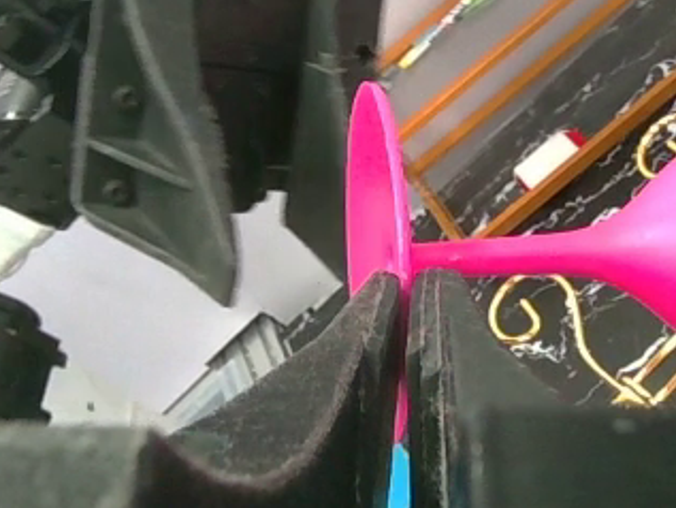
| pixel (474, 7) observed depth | 82.6cm |
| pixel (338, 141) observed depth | 26.1cm |
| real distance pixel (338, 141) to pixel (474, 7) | 62.0cm |
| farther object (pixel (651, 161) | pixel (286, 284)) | pixel (286, 284) |
